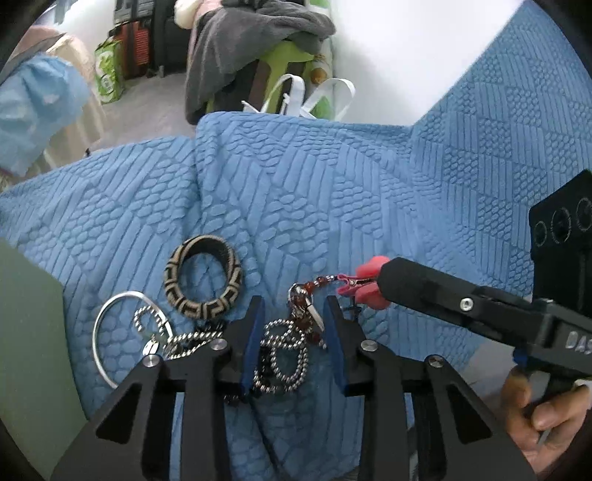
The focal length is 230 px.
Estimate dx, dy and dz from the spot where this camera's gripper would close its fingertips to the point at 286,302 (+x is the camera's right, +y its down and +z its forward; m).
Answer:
(-0.004, 0.004, 0.016)

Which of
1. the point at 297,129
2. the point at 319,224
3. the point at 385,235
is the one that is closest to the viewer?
the point at 319,224

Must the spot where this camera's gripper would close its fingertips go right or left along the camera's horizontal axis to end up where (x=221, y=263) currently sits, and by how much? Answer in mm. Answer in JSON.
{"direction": "left", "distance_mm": 44}

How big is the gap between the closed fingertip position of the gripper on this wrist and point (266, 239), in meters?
0.053

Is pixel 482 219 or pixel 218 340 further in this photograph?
pixel 482 219

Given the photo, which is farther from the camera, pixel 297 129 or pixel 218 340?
pixel 297 129

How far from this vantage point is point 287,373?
12.2cm

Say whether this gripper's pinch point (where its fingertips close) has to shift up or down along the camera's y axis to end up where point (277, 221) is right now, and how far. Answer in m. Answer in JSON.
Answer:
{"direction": "up", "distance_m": 0.051}

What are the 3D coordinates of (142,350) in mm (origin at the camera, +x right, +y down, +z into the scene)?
(-93, 66, 105)

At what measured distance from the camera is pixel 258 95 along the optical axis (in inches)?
21.77

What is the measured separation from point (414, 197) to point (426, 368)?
25.3cm

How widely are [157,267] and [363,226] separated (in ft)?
0.571

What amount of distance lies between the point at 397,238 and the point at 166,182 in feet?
0.723

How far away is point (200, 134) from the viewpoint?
0.193 metres

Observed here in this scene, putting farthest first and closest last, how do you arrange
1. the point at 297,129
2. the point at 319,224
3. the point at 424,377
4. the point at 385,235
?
the point at 297,129 > the point at 385,235 > the point at 319,224 > the point at 424,377

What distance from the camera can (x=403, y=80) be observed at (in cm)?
40.7

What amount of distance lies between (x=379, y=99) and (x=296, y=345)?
63.2 cm

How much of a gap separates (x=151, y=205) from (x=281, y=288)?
0.386 feet

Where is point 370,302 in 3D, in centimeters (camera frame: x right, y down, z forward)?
(3.6, 2.8, 10.1)

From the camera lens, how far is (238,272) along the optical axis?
130 mm

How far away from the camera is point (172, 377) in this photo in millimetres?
66

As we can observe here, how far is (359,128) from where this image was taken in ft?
0.959

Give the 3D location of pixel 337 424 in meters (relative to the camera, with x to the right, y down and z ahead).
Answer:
(0.030, 0.122, 0.114)

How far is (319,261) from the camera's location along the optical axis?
6.63 inches

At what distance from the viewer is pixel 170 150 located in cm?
17.9

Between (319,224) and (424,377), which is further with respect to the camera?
(319,224)

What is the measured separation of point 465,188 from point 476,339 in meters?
0.220
